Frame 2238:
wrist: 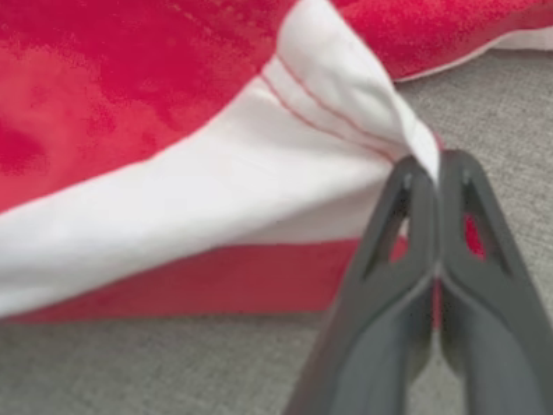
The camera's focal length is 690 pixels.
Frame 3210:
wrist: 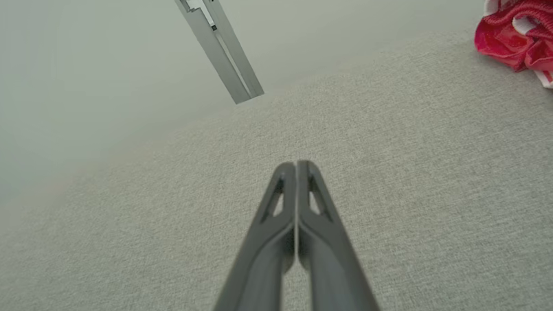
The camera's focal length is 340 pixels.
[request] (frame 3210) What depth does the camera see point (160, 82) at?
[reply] roughly 793 millimetres
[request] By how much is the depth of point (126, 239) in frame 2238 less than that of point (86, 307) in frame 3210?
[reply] 159 millimetres
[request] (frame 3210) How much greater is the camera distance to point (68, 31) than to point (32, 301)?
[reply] roughly 409 millimetres
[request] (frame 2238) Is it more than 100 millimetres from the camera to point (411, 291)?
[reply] nope
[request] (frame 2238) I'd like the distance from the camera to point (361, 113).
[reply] roughly 108 millimetres
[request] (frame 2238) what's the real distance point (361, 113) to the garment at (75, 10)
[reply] roughly 56 millimetres
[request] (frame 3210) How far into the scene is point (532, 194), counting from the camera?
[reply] roughly 194 millimetres
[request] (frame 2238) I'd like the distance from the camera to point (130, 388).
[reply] roughly 147 millimetres
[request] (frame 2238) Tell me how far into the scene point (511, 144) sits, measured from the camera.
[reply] roughly 153 millimetres
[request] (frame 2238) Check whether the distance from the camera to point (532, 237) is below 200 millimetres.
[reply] yep
